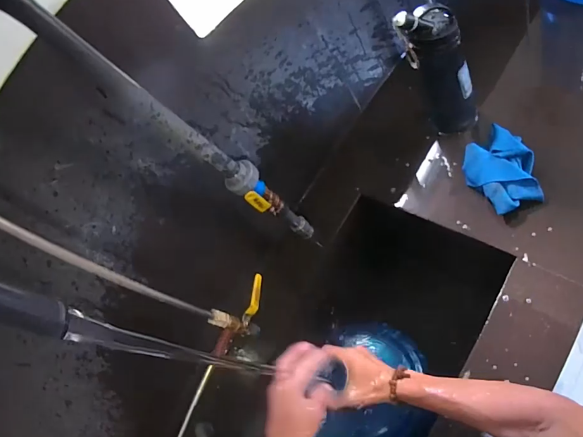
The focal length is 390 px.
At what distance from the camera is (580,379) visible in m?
0.999

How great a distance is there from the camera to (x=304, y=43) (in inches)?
26.36

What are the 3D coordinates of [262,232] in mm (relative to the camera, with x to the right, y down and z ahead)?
(-59, 27, 780)

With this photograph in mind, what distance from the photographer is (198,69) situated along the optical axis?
1.783 feet

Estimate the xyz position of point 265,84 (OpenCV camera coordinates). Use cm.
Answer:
(-5.6, -22.9, 64.4)

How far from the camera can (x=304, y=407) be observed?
0.439m

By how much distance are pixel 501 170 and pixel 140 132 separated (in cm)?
56.5

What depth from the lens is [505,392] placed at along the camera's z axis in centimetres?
36.4

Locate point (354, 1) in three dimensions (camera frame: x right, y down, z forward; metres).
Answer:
(0.097, -0.449, 0.708)

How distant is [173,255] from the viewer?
0.646 meters

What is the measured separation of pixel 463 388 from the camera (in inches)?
16.06

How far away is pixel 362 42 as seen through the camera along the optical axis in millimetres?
765

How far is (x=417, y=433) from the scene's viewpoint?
0.524m
